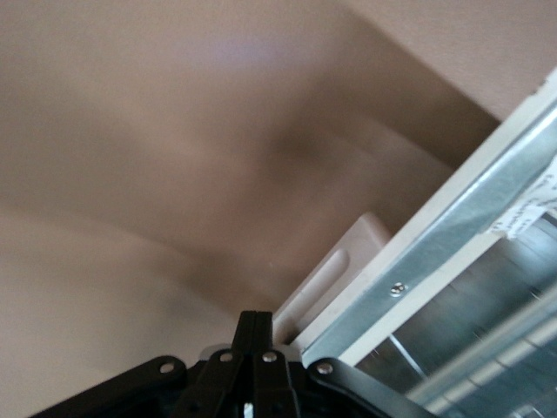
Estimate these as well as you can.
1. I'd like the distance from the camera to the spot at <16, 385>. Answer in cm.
~25.8 centimeters
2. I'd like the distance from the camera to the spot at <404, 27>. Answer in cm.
~15.4 centimeters
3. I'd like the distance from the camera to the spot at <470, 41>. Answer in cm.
~15.9 centimeters
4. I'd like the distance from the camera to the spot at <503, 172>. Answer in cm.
~9.7 centimeters
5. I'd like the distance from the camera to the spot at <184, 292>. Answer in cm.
~22.3 centimeters
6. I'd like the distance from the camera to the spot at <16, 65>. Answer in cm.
~14.8 centimeters
